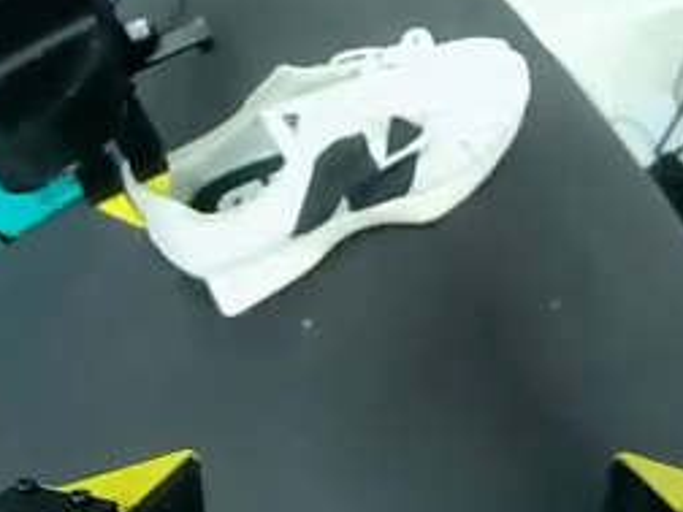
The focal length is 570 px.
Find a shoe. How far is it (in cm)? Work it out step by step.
Position in the image: (383, 136)
Edge pixels: (298, 68), (374, 227)
Apparent span = sqrt((374 - 298)^2 + (227 - 68)^2) = 176 px
Physical span: about 11.6 cm
Depth = focal length * physical span / apparent span = 570 * 11.6 / 176 = 37.6 cm
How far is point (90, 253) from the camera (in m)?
0.44
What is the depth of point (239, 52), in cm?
51.0
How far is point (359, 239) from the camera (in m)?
0.41
